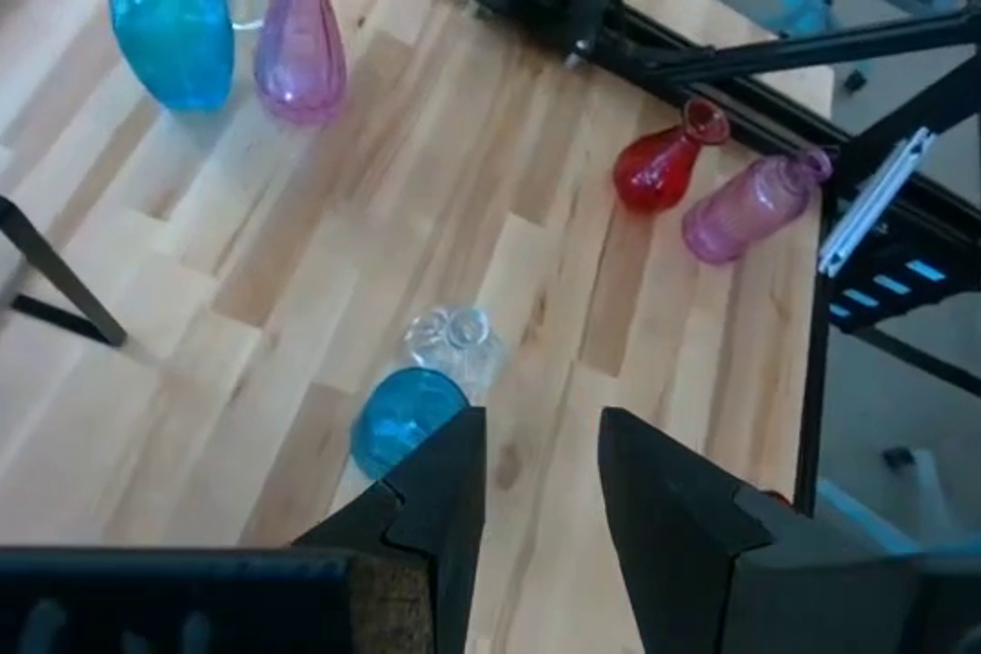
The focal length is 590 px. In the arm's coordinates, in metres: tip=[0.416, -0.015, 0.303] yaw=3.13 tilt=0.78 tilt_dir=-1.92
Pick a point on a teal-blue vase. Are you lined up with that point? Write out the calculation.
Teal-blue vase: at (173, 33)
Going straight down, the gripper lands at: (367, 529)
Gap right in the picture ≈ -0.152 m
Gap up in the picture ≈ 0.282 m
Picture right, in the arm's axes = (cos(yaw), sin(yaw)) = (cos(3.13), sin(3.13)) = (-1.000, 0.012)
Picture up, in the arm's axes = (-sin(yaw), cos(yaw)) = (-0.012, -1.000)
Move = gap right × picture right + gap up × picture up = -0.152 × (-1.000, 0.012) + 0.282 × (-0.012, -1.000) = (0.149, -0.284) m
Goal = tip + move = (0.416, -0.015) + (0.149, -0.284) = (0.565, -0.299) m
Length of the move = √(0.149² + (-0.284)²) = 0.321 m
Lined up (within 0.02 m)? 0.321 ≥ 0.02, so no
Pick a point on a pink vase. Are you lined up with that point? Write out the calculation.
Pink vase: at (298, 51)
Going straight down, the gripper lands at: (367, 529)
Gap right in the picture ≈ -0.082 m
Gap up in the picture ≈ 0.313 m
Picture right, in the arm's axes = (cos(yaw), sin(yaw)) = (cos(3.13), sin(3.13)) = (-1.000, 0.012)
Picture up, in the arm's axes = (-sin(yaw), cos(yaw)) = (-0.012, -1.000)
Move = gap right × picture right + gap up × picture up = -0.082 × (-1.000, 0.012) + 0.313 × (-0.012, -1.000) = (0.078, -0.314) m
Goal = tip + move = (0.416, -0.015) + (0.078, -0.314) = (0.494, -0.329) m
Length of the move = √(0.078² + (-0.314)²) = 0.324 m
Lined up (within 0.02 m)? 0.324 ≥ 0.02, so no
